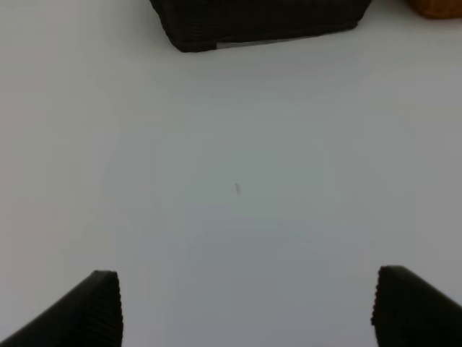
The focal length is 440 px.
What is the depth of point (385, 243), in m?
0.404
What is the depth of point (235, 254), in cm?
39.5
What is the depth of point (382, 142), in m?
0.467
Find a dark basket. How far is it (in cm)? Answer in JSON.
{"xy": [253, 24], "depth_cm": 50.7}
